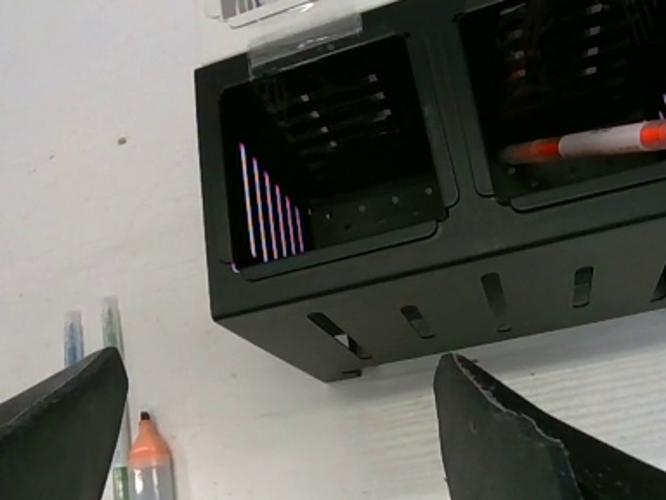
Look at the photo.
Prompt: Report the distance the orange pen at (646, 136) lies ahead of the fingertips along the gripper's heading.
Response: 9.8 centimetres

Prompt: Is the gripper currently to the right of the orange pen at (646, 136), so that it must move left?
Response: No

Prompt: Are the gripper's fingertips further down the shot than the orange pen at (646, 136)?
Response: Yes

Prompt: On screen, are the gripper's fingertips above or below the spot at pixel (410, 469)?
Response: Above

